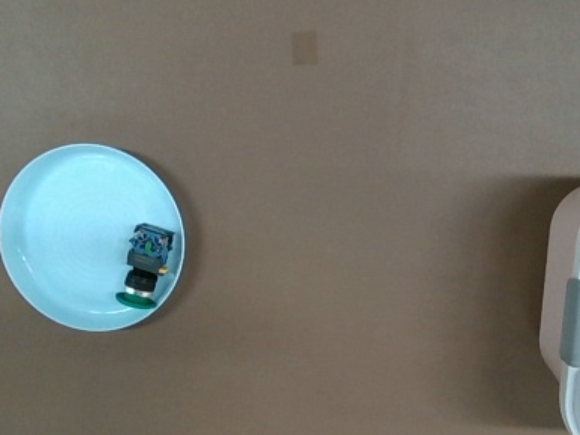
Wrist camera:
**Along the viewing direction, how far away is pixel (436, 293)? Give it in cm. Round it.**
57 centimetres.

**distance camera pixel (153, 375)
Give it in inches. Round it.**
24 inches.

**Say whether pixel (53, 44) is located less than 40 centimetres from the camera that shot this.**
No.

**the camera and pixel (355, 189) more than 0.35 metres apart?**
Yes.

